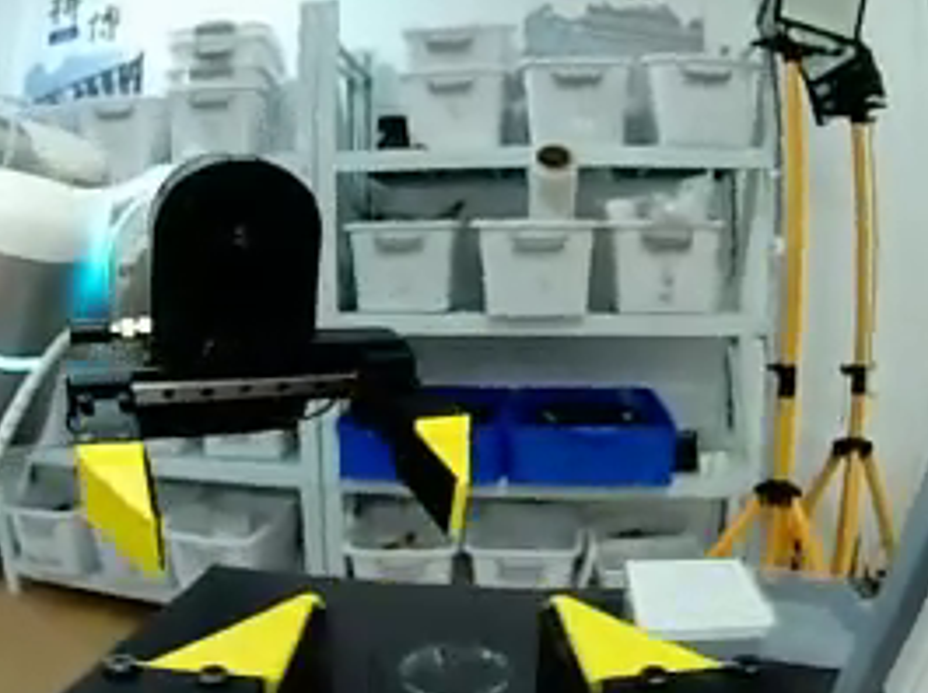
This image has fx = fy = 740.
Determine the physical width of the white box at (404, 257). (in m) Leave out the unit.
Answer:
0.25
